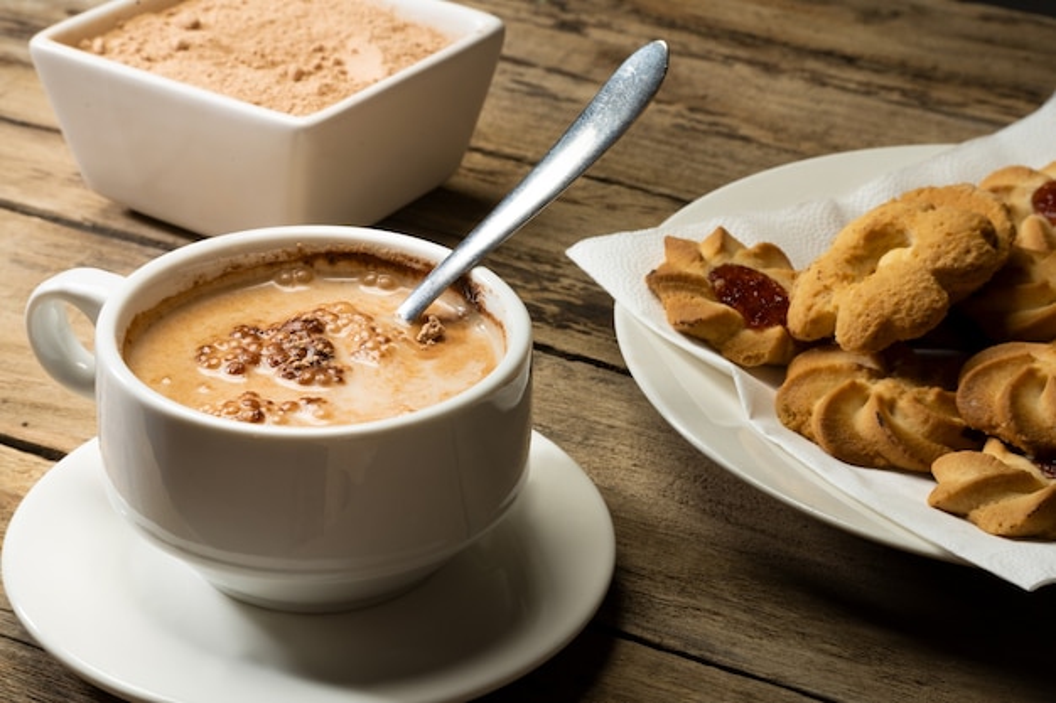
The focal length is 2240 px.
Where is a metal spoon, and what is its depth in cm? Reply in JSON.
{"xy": [552, 169], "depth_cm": 49.5}
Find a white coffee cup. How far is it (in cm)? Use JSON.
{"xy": [294, 474], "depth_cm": 42.0}
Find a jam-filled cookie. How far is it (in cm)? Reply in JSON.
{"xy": [727, 295], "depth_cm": 54.8}
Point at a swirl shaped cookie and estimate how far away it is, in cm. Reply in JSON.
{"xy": [901, 268], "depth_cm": 52.6}
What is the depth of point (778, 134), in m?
0.717
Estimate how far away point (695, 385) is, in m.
0.526
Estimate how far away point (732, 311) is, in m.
0.534
